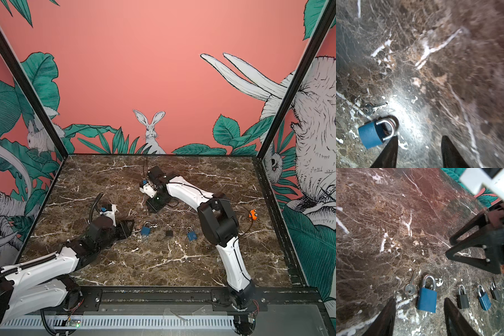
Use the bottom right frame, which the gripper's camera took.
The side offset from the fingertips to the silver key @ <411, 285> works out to 1.3 cm left.
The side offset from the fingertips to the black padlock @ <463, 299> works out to 10.7 cm right.
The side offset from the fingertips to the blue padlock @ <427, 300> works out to 1.6 cm right.
